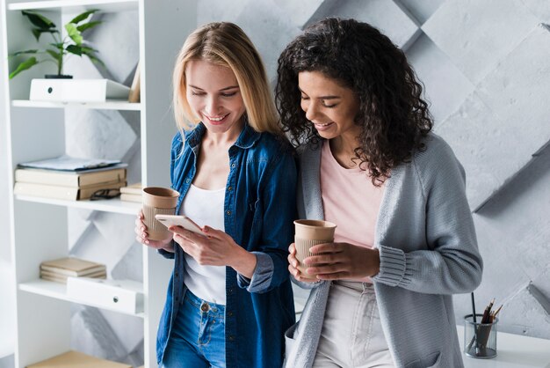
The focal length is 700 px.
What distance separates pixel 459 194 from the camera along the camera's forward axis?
4.77 ft

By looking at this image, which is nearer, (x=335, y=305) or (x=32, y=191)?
(x=335, y=305)

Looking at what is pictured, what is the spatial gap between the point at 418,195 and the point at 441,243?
116 millimetres

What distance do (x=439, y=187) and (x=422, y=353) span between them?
0.35 metres

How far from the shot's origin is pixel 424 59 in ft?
7.00

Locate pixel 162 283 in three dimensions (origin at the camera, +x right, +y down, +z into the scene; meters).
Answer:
(-0.37, 0.33, 2.31)

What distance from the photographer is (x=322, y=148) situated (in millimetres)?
1642

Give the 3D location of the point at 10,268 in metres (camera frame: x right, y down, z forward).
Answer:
(-1.10, 0.35, 2.89)

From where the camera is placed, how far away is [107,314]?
3.04 m

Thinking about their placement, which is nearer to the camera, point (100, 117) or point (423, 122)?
point (423, 122)

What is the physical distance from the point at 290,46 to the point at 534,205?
0.94m

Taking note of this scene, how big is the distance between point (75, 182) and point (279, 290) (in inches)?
39.1

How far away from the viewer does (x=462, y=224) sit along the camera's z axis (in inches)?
57.2

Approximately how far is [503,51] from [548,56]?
0.41 ft

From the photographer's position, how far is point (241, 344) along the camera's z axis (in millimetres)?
1659

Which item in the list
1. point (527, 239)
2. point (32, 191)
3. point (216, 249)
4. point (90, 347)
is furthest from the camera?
point (90, 347)

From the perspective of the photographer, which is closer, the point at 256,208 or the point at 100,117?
the point at 256,208

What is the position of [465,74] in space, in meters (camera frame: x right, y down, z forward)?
(0.56, -0.32, 2.04)

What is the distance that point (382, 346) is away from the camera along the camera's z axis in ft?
4.89

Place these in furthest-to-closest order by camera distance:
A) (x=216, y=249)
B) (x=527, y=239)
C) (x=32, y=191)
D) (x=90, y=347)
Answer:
(x=90, y=347)
(x=32, y=191)
(x=527, y=239)
(x=216, y=249)

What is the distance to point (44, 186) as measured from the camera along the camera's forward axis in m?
2.45

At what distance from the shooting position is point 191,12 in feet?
7.65

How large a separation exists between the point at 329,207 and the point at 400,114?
26 centimetres
